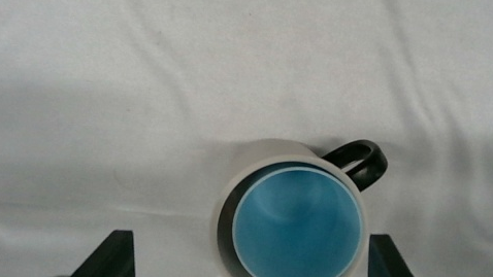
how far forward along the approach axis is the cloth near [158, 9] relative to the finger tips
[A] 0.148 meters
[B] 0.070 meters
A

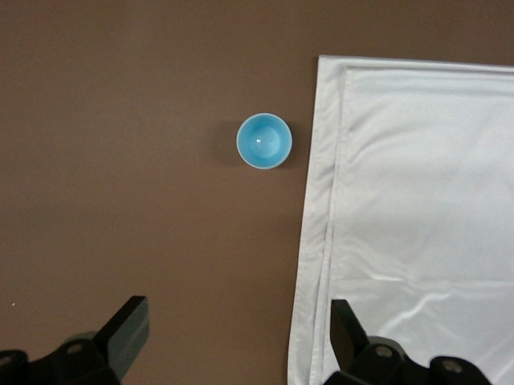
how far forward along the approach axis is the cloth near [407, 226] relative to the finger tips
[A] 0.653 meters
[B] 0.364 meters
B

